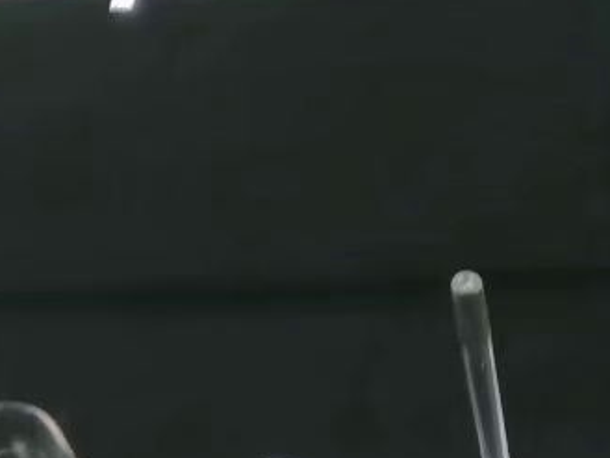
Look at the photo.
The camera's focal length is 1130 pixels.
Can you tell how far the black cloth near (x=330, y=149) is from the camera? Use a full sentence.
Relative to the camera, the black cloth near (x=330, y=149) sits at a depth of 71.7 centimetres.
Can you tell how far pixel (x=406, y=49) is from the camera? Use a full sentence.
Relative to the camera, pixel (x=406, y=49) sits at a depth of 78.9 centimetres.
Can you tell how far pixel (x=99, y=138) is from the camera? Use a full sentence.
Relative to the camera, pixel (x=99, y=138) sits at a depth of 75.1 centimetres.
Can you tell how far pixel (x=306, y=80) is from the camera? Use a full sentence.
Relative to the camera, pixel (x=306, y=80) sits at a depth of 77.3 centimetres.
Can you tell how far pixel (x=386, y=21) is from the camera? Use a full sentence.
Relative to the camera, pixel (x=386, y=21) sits at a depth of 81.7 centimetres.
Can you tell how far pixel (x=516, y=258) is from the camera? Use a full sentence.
Relative to the camera, pixel (x=516, y=258) sits at a depth of 62.8 centimetres.
